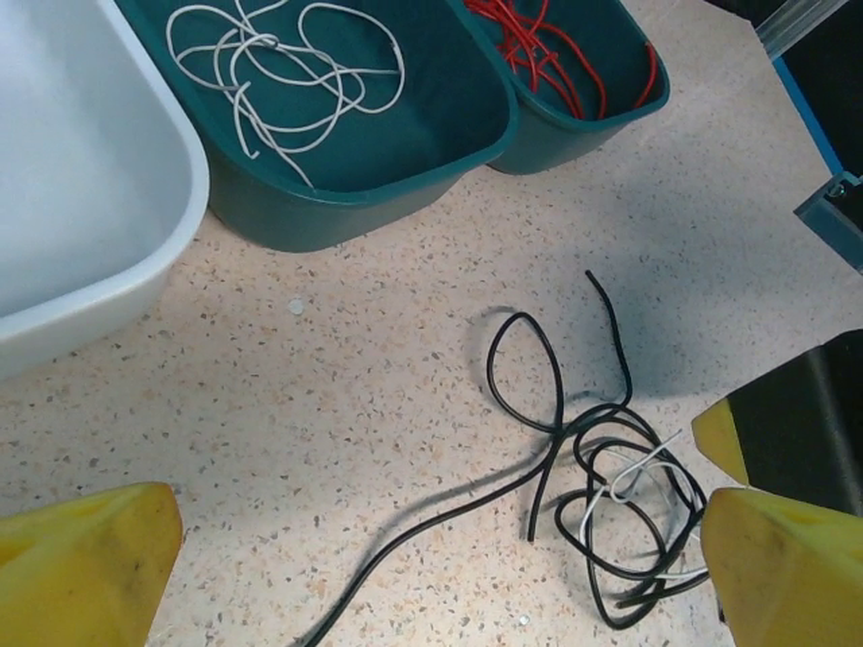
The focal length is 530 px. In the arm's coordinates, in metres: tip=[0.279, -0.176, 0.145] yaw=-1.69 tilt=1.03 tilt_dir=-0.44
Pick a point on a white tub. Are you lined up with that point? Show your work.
White tub: pixel (105, 181)
Spot straight below the gripper: (274, 554)
Offset right in the picture ~ -0.093 m
Offset up in the picture ~ 0.141 m
Picture right, in the arm's axes = (cos(yaw), sin(yaw)) = (cos(-1.69), sin(-1.69)) = (-0.119, -0.993)
Picture up, in the arm's axes = (-sin(yaw), cos(yaw)) = (0.993, -0.119)
Move = offset right * picture right + offset up * picture up = -0.093 * (-0.119, -0.993) + 0.141 * (0.993, -0.119) = (0.151, 0.076) m
New position = tip + move = (0.279, -0.176) + (0.151, 0.076) = (0.430, -0.100) m
Distance to move = sqrt(0.151**2 + 0.076**2) = 0.169 m
Lined up (within 0.02 m)? 0.169 >= 0.02, so no
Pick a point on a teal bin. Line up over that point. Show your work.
Teal bin: pixel (382, 167)
Spot straight below the gripper: (274, 554)
Offset right in the picture ~ 0.028 m
Offset up in the picture ~ 0.199 m
Picture right, in the arm's axes = (cos(yaw), sin(yaw)) = (cos(-1.69), sin(-1.69)) = (-0.119, -0.993)
Picture up, in the arm's axes = (-sin(yaw), cos(yaw)) = (0.993, -0.119)
Move = offset right * picture right + offset up * picture up = 0.028 * (-0.119, -0.993) + 0.199 * (0.993, -0.119) = (0.194, -0.051) m
New position = tip + move = (0.279, -0.176) + (0.194, -0.051) = (0.473, -0.227) m
Distance to move = sqrt(0.194**2 + (-0.051)**2) = 0.201 m
Lined up before the move (within 0.02 m)? 0.201 >= 0.02, so no
